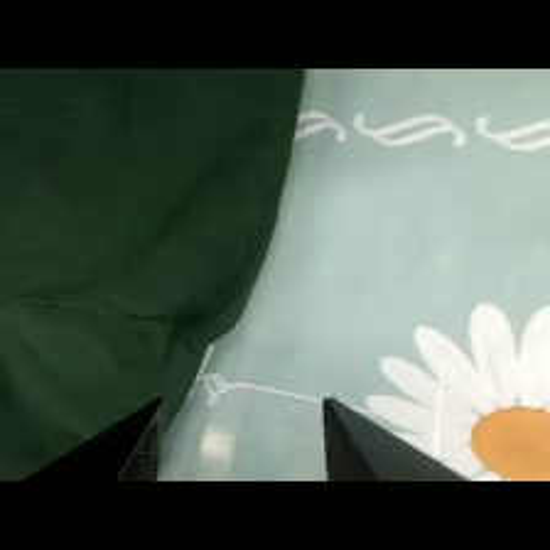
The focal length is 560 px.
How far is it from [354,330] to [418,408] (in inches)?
1.74

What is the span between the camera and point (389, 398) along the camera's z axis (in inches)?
9.34

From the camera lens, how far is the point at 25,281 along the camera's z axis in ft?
0.92

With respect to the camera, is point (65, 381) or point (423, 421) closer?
point (423, 421)

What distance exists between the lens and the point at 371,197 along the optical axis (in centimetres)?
19.0

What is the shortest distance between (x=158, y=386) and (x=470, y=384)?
0.15 meters

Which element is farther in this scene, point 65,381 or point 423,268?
point 65,381

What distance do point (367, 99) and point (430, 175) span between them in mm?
31

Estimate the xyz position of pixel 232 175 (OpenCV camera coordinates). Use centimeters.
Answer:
(-0.2, -4.8, 20.6)

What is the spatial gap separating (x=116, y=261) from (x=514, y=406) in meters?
0.17

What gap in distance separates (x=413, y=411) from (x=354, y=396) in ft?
0.08

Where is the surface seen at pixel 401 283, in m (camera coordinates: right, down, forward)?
(0.059, -0.008, 0.204)

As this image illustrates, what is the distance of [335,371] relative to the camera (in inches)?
9.52

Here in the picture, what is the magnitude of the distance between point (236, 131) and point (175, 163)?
0.03 metres

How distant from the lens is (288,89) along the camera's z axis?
0.586 feet

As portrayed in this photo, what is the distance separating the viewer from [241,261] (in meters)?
0.23

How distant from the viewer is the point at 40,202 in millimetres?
251

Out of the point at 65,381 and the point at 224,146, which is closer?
the point at 224,146

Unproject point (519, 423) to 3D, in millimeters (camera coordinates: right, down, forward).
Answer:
(107, 45, 216)

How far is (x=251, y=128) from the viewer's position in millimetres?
192

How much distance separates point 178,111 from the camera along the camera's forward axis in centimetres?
19.9
